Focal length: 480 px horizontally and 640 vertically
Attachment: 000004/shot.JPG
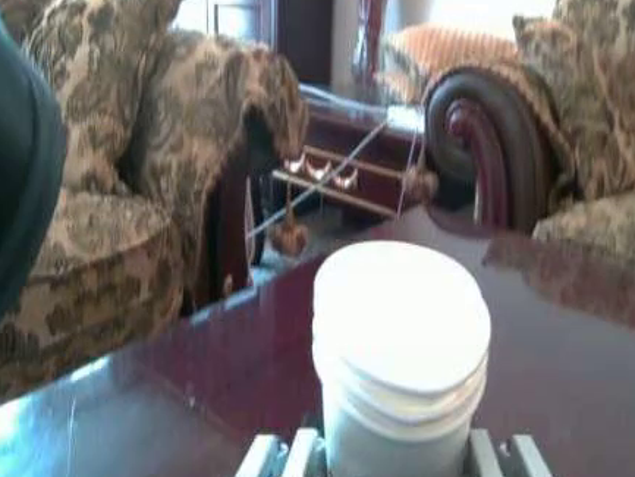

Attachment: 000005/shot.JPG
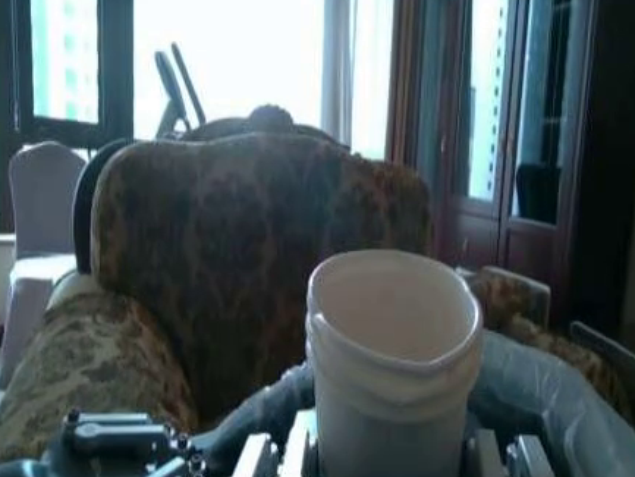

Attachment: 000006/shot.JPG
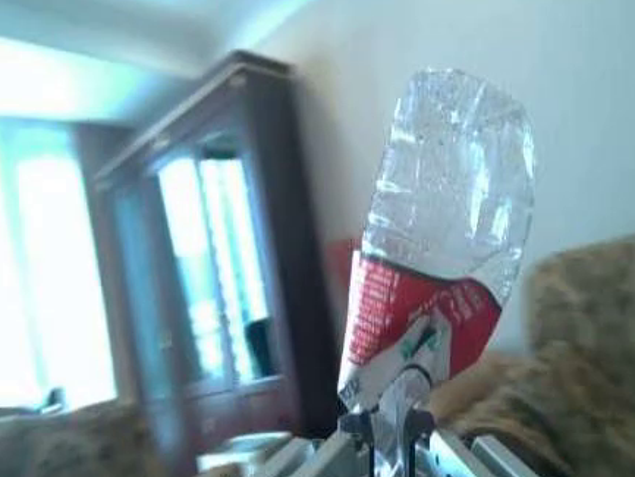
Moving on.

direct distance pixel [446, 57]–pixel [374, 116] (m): 0.4
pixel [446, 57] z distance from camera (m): 2.2
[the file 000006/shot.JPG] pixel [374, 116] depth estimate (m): 2.5
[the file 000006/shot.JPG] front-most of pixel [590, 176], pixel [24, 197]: pixel [590, 176]
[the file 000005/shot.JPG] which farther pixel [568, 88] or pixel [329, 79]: pixel [329, 79]
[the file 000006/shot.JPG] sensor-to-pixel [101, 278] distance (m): 3.3
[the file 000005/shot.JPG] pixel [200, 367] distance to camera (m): 1.2
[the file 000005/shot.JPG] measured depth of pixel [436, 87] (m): 3.1
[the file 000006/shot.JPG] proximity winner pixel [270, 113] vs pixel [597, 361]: pixel [597, 361]
